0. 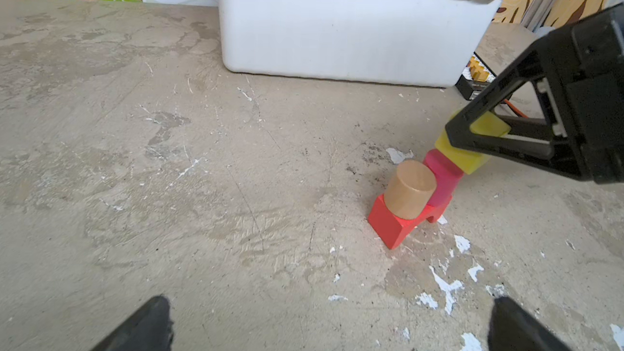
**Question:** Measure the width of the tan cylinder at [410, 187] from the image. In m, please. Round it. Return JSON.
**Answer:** {"answer_m": 0.03}

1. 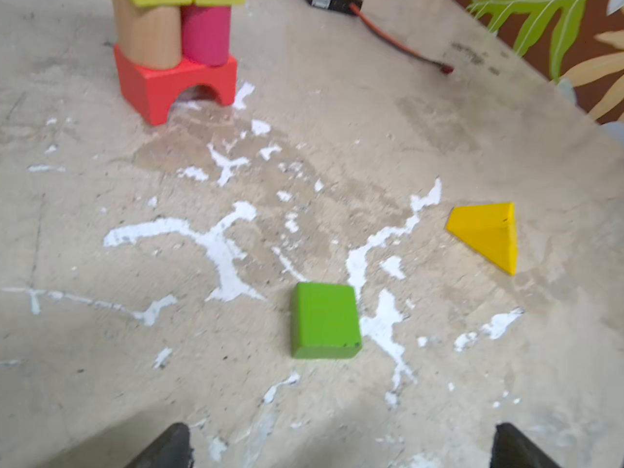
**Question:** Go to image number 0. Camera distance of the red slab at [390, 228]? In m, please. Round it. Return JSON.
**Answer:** {"answer_m": 0.24}

